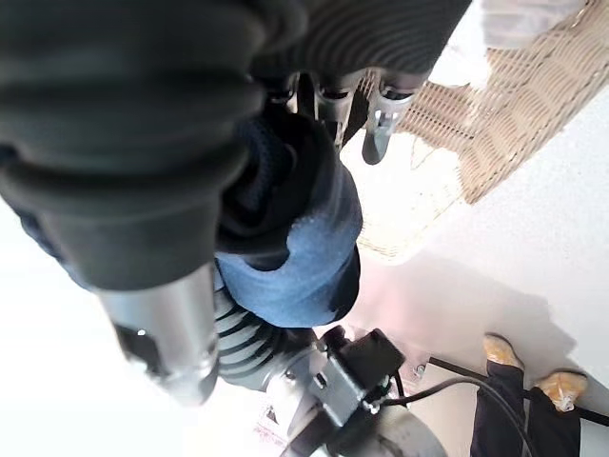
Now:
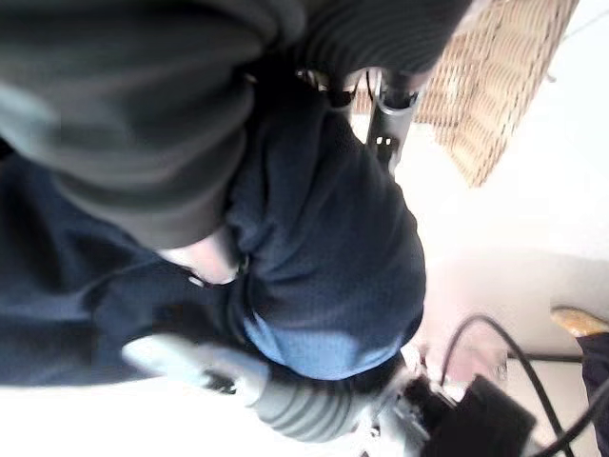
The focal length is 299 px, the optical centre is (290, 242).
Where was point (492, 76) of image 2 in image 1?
[523, 102]
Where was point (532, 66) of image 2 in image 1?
[563, 106]
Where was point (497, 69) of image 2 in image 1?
[530, 97]
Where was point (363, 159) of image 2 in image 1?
moved
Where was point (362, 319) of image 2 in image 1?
moved
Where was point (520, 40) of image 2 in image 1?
[562, 77]
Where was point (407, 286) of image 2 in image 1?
moved
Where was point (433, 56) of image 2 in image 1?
on the gripper
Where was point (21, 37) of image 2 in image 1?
on the gripper
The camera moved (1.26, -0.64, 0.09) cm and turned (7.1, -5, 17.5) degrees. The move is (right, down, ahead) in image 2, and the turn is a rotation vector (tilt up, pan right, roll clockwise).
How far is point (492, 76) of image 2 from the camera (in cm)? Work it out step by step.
In image 1: (523, 102)
Lens distortion: small
Without the rotation = (523, 102) rotated by (-7.1, 5, -17.5) degrees = (501, 71)
Disparity in x = 501 - 492 = 9 px, too small to triangulate
Depth ~ 36.9 cm
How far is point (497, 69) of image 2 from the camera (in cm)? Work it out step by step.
In image 1: (530, 97)
Lens distortion: small
Without the rotation = (530, 97) rotated by (-7.1, 5, -17.5) degrees = (506, 64)
Disparity in x = 506 - 497 = 9 px, too small to triangulate
Depth ~ 35.9 cm
